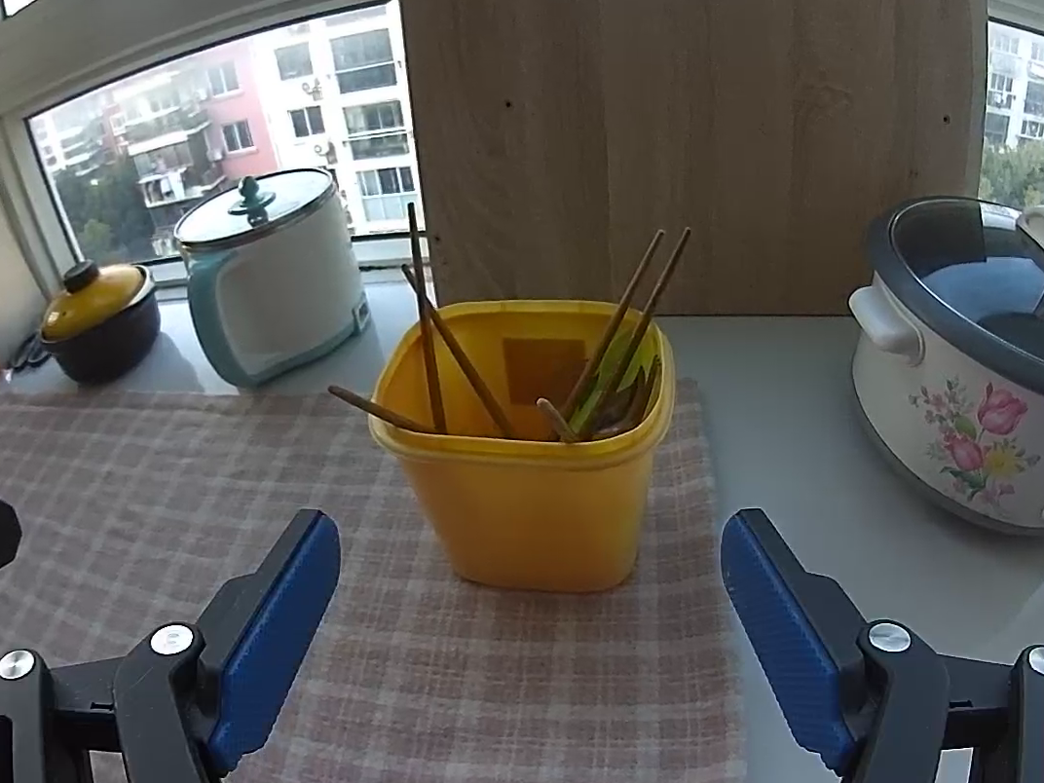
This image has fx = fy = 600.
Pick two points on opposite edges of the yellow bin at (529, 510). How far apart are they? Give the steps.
Real span ≈ 17.0 cm
Edge pixels: (509, 588), (529, 300)
Span in the image = √((529 − 509)² + (588 − 300)²) = 289 px
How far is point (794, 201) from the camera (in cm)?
49.8
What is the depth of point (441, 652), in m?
0.32
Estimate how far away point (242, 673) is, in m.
0.07
